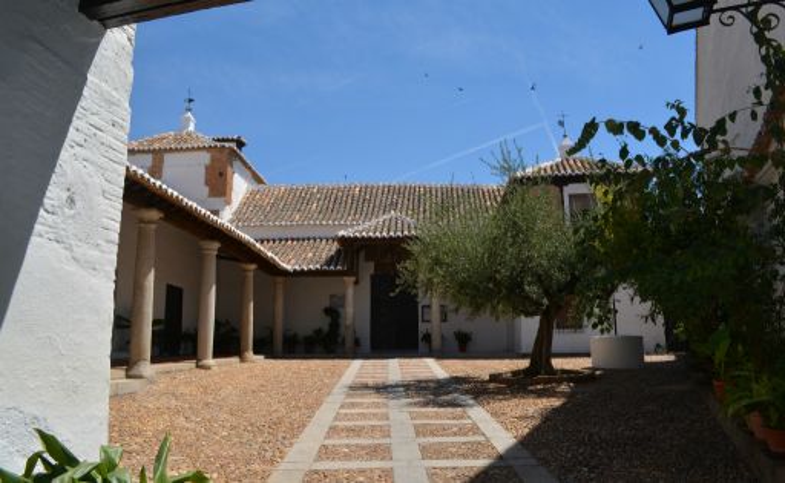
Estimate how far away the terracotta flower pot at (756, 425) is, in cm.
402.0
